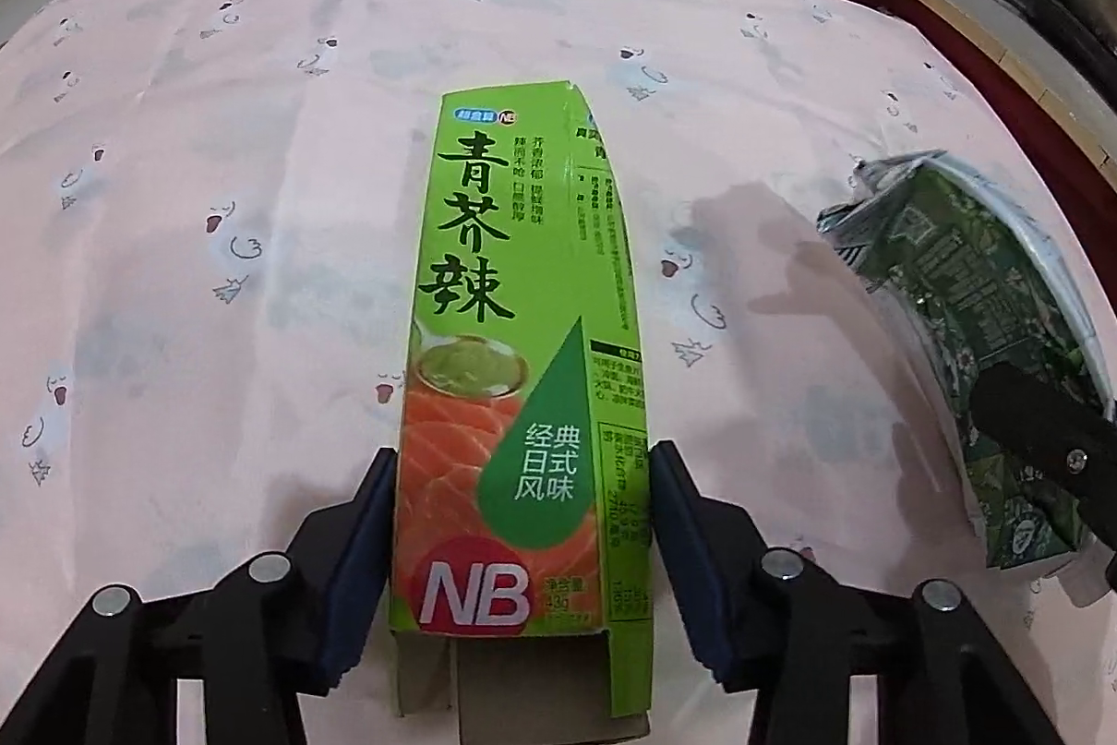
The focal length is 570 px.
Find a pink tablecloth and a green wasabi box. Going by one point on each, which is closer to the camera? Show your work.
Pink tablecloth: pixel (152, 264), depth ~ 15.4 cm
Green wasabi box: pixel (522, 375), depth ~ 11.8 cm
Compare the depths: 11.8 < 15.4
Answer: green wasabi box
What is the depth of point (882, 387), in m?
0.15
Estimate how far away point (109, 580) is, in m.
0.10
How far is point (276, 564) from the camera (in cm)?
7.5
